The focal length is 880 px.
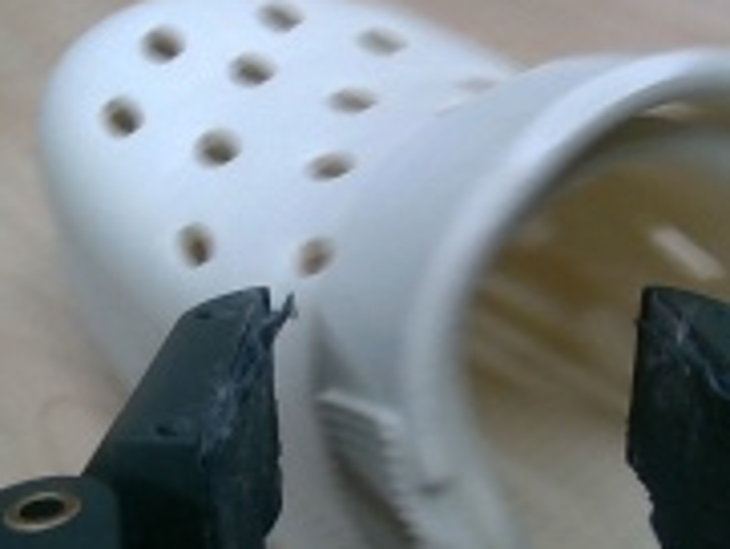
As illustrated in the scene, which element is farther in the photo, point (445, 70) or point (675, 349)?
point (445, 70)

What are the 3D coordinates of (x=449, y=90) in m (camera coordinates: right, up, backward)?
(0.015, 0.033, -0.158)

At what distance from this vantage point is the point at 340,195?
13.9cm

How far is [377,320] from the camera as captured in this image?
4.37 inches

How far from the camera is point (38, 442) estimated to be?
20.1 cm

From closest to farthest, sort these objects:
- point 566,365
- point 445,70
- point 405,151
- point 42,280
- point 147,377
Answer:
point 147,377 → point 405,151 → point 445,70 → point 566,365 → point 42,280

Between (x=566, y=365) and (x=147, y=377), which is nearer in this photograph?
(x=147, y=377)

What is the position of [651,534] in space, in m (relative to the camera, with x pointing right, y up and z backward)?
(0.058, -0.052, -0.173)

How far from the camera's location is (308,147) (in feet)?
0.49

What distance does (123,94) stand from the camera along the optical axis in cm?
16.6

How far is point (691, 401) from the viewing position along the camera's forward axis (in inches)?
3.34

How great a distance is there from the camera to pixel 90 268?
16.9 centimetres

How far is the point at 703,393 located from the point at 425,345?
3.4 centimetres

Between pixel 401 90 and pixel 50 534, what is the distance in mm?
112

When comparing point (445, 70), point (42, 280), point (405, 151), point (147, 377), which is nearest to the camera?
point (147, 377)

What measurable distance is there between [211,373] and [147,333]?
8.0 cm

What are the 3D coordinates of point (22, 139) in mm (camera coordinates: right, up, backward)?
(-99, 39, -258)

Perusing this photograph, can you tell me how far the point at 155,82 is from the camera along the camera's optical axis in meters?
0.17

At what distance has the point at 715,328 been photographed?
8.8cm

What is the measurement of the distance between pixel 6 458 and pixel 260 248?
3.92 inches

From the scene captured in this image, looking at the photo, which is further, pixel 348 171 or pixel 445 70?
pixel 445 70

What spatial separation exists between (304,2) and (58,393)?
10.6cm

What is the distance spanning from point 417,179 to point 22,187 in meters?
0.16
